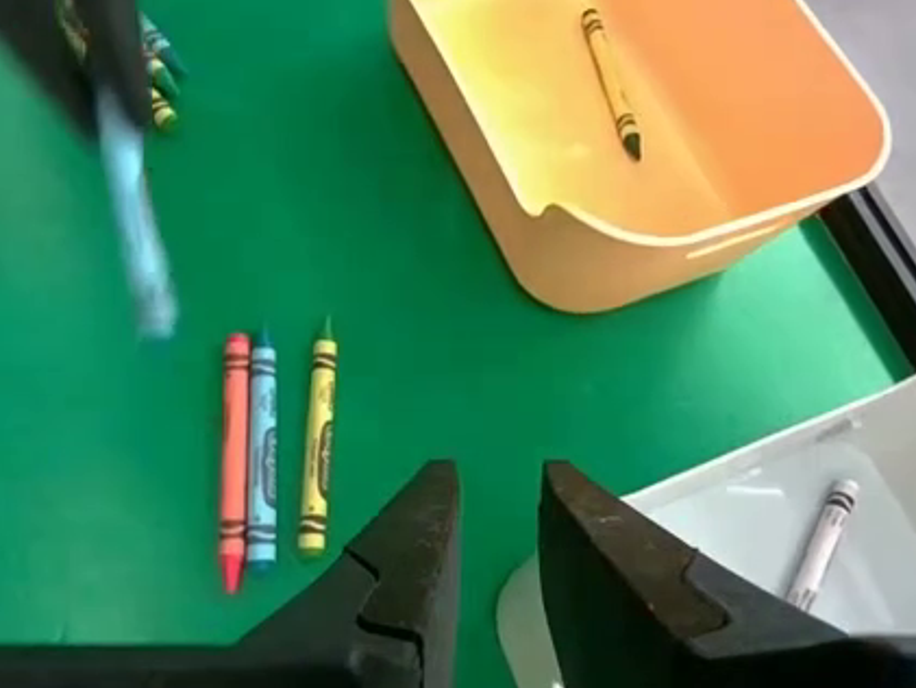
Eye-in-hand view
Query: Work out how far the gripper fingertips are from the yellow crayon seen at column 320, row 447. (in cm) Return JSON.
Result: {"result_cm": 15.3}
